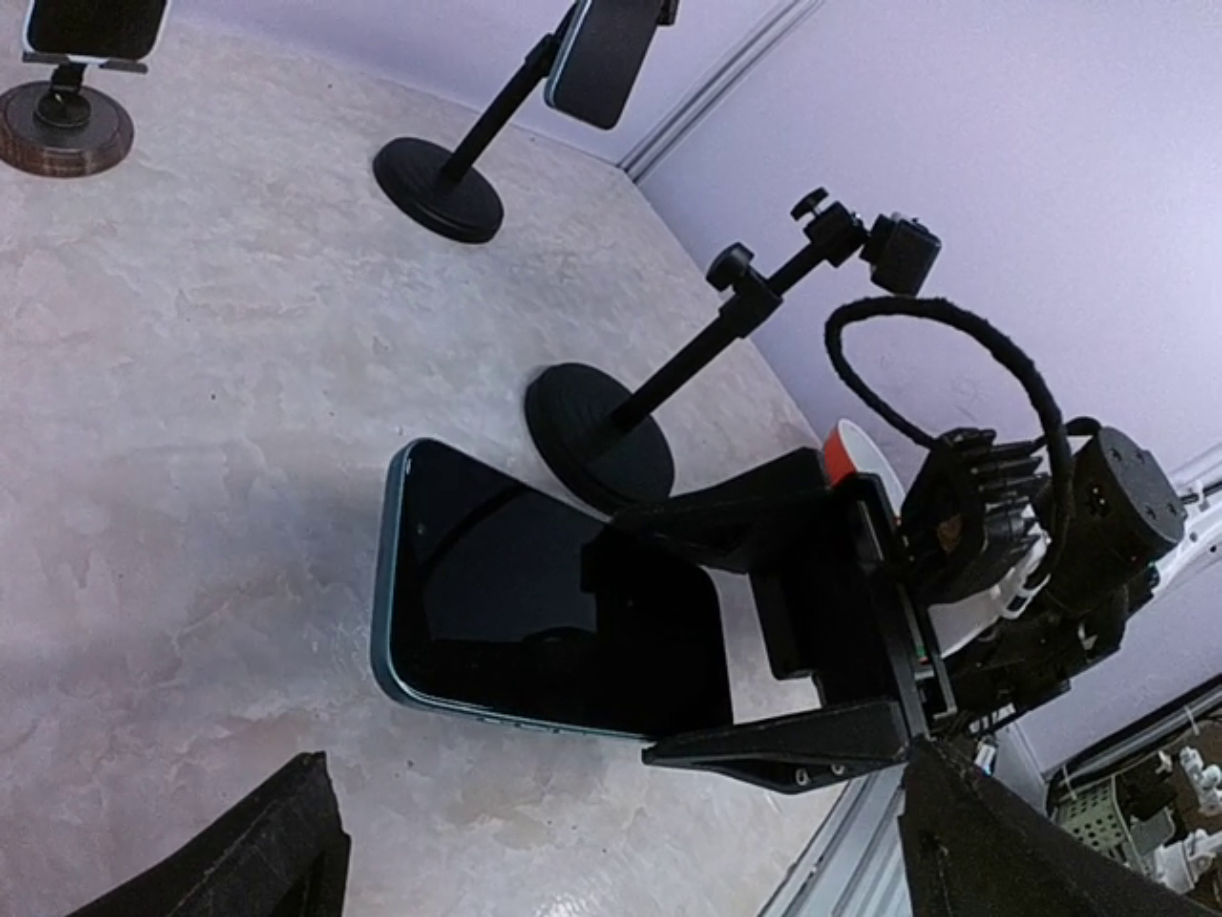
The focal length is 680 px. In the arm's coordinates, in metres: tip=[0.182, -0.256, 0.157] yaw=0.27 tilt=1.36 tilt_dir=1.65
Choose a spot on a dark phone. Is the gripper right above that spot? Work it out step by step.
Dark phone: pixel (107, 29)
Spot straight below the gripper: (311, 888)
Error right in the picture ~ -0.252 m
Error up in the picture ~ 0.258 m
Picture right, in the arm's axes = (cos(yaw), sin(yaw)) = (cos(0.27), sin(0.27)) = (0.964, 0.267)
Picture up, in the arm's axes = (-sin(yaw), cos(yaw)) = (-0.267, 0.964)
Move = error right * picture right + error up * picture up = -0.252 * (0.964, 0.267) + 0.258 * (-0.267, 0.964) = (-0.312, 0.181) m
New position = tip + move = (0.182, -0.256) + (-0.312, 0.181) = (-0.130, -0.075) m
Distance to move = sqrt((-0.312)**2 + 0.181**2) = 0.361 m
Lined up (within 0.02 m)? 0.361 >= 0.02, so no
